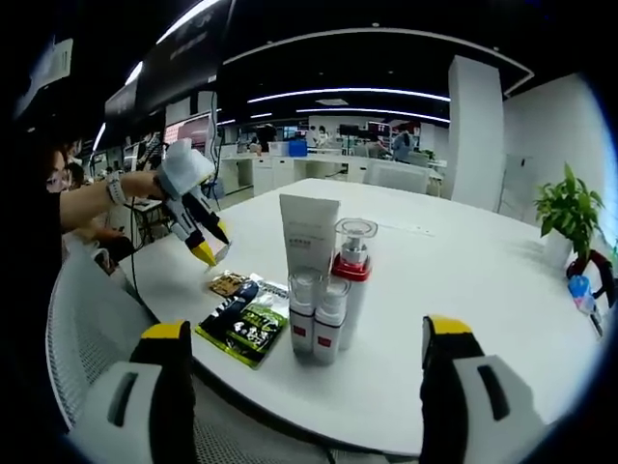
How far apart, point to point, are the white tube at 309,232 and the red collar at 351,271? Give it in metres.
Around 0.055 m.
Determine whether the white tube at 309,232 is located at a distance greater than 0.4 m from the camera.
No
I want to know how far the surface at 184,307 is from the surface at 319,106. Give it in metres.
Best guess: 5.905 m.
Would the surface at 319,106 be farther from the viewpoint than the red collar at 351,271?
Yes
